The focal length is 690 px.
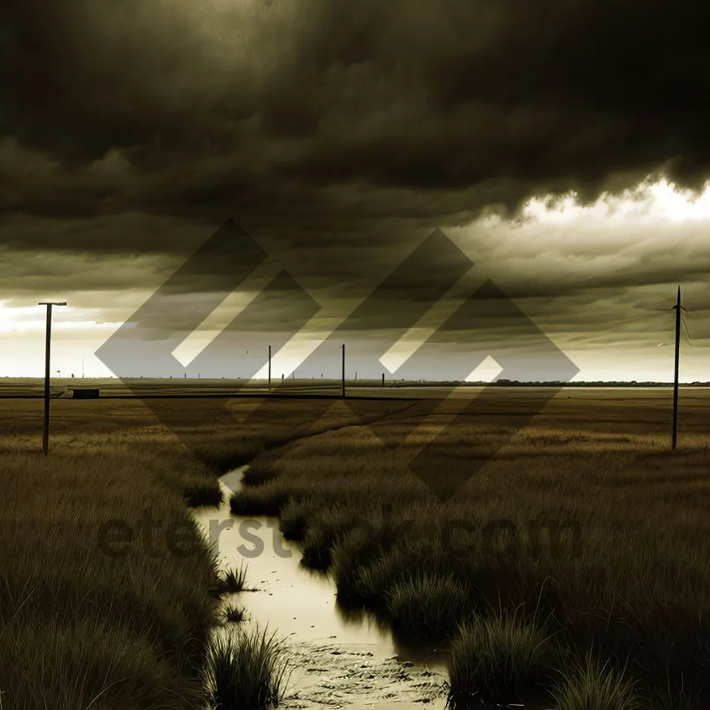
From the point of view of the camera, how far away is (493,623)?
27.8 ft

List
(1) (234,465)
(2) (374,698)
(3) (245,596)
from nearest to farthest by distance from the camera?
(2) (374,698) < (3) (245,596) < (1) (234,465)

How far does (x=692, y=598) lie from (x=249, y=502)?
49.7ft

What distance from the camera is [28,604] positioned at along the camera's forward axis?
25.5 ft

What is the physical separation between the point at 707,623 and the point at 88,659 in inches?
266

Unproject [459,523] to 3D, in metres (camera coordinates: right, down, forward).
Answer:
(2.23, 3.64, 14.68)

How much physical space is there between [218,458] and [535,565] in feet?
83.4

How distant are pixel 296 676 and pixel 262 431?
42.3 metres

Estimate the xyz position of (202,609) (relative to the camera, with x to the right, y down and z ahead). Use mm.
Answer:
(-2185, 3668, 9682)

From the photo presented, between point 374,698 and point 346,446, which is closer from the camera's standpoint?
point 374,698

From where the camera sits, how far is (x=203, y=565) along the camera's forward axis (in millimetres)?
12125

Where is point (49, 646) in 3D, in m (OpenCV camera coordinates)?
(-2.83, 2.71, 6.21)

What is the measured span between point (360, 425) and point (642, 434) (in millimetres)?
21387

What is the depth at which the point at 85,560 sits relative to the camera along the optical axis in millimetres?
10096

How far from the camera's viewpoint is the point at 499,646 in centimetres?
788

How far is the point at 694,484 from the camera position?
2268 cm

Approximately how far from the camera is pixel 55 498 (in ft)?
53.4

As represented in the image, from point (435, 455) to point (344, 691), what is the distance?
25.0 meters

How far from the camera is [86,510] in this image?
48.8 ft

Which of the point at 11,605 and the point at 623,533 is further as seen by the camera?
the point at 623,533

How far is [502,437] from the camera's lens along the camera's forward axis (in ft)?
153

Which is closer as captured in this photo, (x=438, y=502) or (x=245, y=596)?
(x=245, y=596)

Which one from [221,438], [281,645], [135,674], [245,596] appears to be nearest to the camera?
[135,674]
